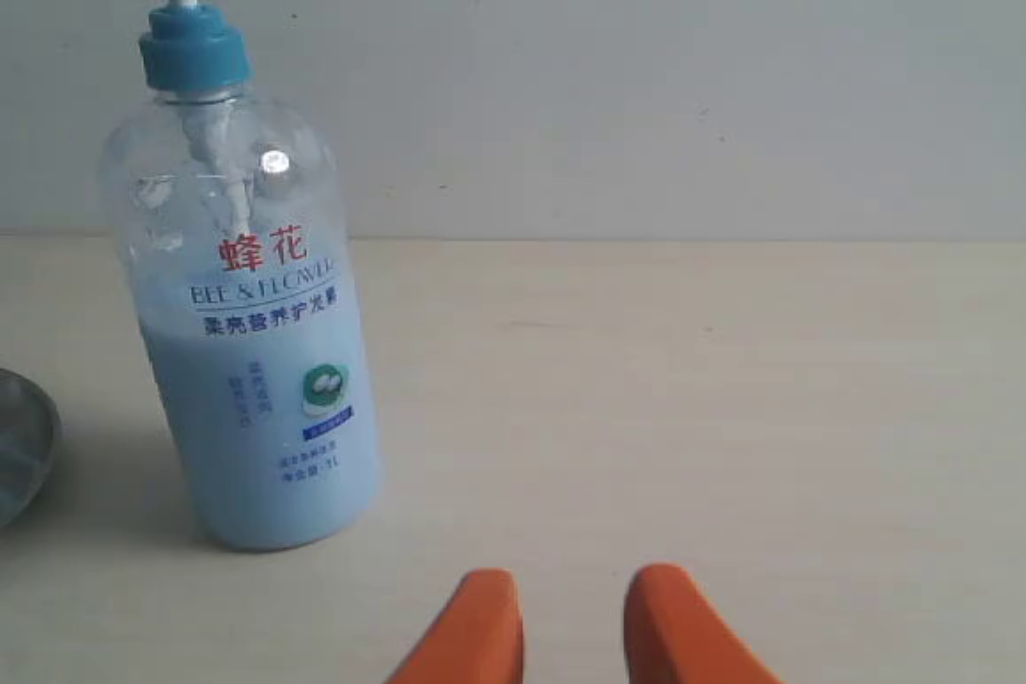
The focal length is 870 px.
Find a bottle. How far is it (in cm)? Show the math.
Position in the image: (257, 339)
Edge pixels: (133, 301), (346, 241)
Span in the image = √((346 − 133)² + (301 − 241)²) = 221 px
Physical span ≈ 8.3 cm
Depth = focal length × physical span ÷ span in the image = 870 × 8.3 ÷ 221 = 32.7 cm
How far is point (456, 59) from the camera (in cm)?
61.8
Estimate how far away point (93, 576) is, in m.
0.384
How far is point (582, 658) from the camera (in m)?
0.346
